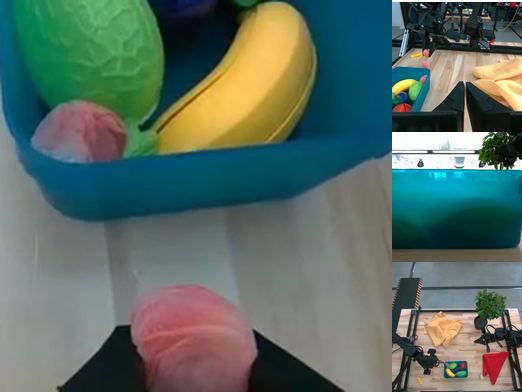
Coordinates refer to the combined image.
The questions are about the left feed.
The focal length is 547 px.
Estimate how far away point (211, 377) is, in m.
0.11
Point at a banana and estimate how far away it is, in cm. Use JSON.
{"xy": [242, 83], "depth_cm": 19.0}
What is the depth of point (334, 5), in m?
0.20
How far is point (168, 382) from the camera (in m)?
0.11
